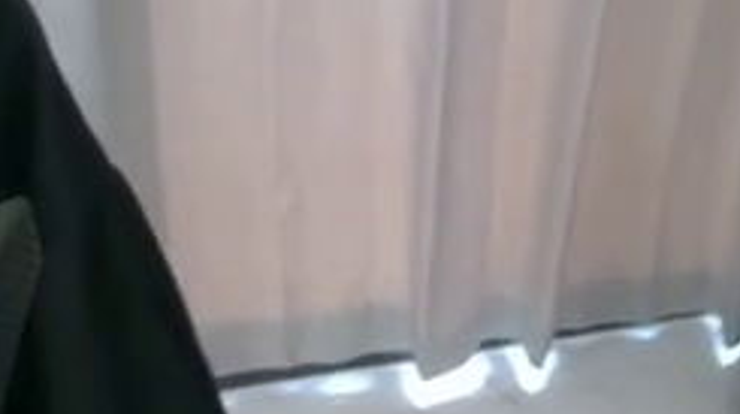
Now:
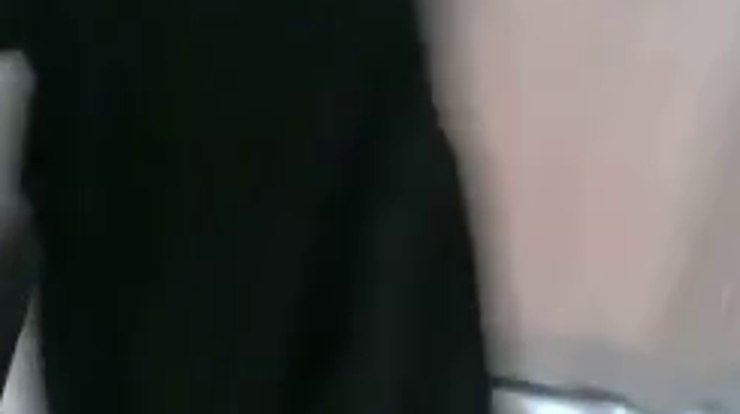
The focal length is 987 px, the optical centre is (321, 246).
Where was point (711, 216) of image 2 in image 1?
[439, 164]
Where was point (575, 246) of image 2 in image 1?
[324, 222]
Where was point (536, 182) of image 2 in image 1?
[271, 170]
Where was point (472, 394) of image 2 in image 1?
[203, 407]
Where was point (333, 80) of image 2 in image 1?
out of view
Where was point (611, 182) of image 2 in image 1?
[342, 154]
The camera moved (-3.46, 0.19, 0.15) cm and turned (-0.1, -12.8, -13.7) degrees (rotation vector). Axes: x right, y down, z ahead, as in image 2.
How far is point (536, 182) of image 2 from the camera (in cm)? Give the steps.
Same point in image 1: (271, 170)
Lens distortion: small
Corrected for the turn = (271, 170) rotated by (0.1, 12.8, 13.7) degrees = (511, 184)
Disparity in x = 511 − 536 = -25 px
Pixels from centre = 511 − 321 = 190 px
Depth = (focal length × move right − pixels from centre × move ahead) / disparity = (987 × (-3.46) − 190 × 0.15) / (-25) = (-3415.02 − 28.5) / (-25) = -3443.52 / (-25) = 137.7 cm
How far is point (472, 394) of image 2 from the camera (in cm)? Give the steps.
Same point in image 1: (203, 407)
Lens distortion: small
Corrected for the turn = (203, 407) rotated by (0.1, 12.8, 13.7) degrees = (388, 398)
Disparity in x = 388 − 472 = -84 px
Pixels from centre = 388 − 321 = 67 px
Depth = (focal length × move right − pixels from centre × move ahead) / disparity = (987 × (-3.46) − 67 × 0.15) / (-84) = (-3415.02 − 10.05) / (-84) = -3425.07 / (-84) = 40.8 cm
